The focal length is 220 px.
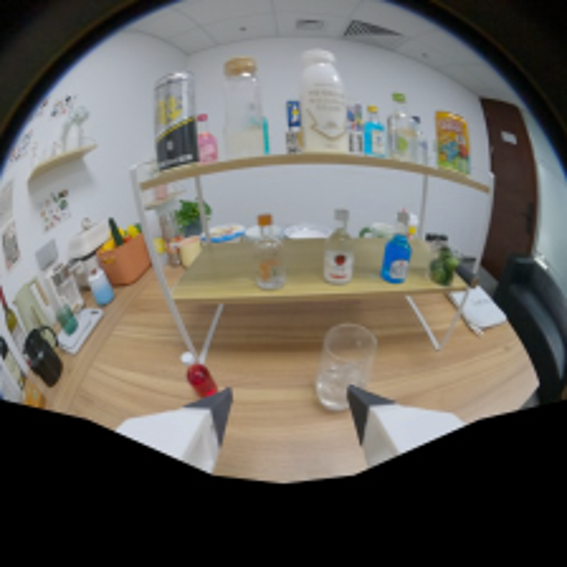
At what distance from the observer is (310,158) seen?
19.2cm

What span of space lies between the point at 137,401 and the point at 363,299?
54.2 cm

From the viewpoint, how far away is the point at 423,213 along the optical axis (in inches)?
15.44

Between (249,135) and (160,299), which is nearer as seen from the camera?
(249,135)

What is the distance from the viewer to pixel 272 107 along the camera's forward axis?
57.55 inches

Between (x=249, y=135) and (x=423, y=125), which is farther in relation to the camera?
(x=423, y=125)

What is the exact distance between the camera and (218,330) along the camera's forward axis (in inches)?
18.04

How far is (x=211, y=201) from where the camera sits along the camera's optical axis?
193.9 centimetres

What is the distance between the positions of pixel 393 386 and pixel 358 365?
0.543ft

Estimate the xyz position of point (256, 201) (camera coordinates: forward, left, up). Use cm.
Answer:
(194.6, 24.8, 78.0)

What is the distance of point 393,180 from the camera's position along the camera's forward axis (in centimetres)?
177.5

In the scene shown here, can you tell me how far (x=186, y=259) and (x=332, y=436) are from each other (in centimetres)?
65.9

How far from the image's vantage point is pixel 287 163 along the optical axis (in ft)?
0.645

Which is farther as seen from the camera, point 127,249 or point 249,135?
point 127,249

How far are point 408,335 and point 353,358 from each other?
0.196m

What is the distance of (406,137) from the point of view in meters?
0.177

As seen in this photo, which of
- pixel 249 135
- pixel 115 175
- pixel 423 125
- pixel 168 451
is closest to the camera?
pixel 168 451

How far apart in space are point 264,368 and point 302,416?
4.50 inches

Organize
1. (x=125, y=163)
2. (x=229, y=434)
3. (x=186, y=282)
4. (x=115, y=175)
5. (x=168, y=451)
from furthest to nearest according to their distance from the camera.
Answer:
1. (x=125, y=163)
2. (x=115, y=175)
3. (x=186, y=282)
4. (x=229, y=434)
5. (x=168, y=451)

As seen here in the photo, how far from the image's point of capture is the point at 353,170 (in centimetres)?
176.2

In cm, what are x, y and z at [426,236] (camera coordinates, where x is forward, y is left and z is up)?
(67.9, -52.7, 17.9)

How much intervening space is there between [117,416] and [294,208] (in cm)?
201.5

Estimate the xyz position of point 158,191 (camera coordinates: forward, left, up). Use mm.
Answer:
(1205, 837, 628)
